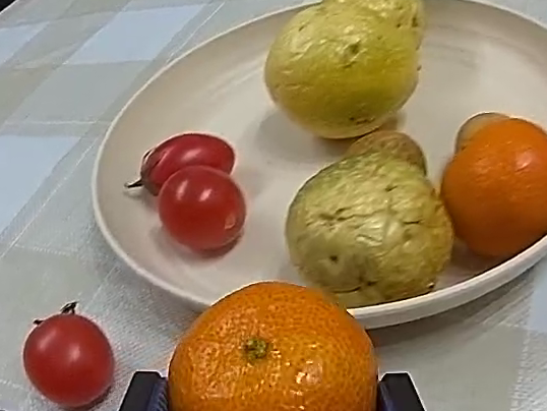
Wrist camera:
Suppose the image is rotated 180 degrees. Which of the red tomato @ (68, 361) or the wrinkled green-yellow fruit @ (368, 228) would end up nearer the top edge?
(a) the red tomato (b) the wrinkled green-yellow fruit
(a) the red tomato
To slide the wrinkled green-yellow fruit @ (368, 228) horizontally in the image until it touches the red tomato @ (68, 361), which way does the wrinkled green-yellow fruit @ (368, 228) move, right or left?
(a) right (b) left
(b) left
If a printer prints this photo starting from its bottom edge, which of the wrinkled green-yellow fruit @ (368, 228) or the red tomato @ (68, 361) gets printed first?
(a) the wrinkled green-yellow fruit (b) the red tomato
(b) the red tomato
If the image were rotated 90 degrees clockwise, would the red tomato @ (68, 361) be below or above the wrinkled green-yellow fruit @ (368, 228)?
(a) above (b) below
(a) above
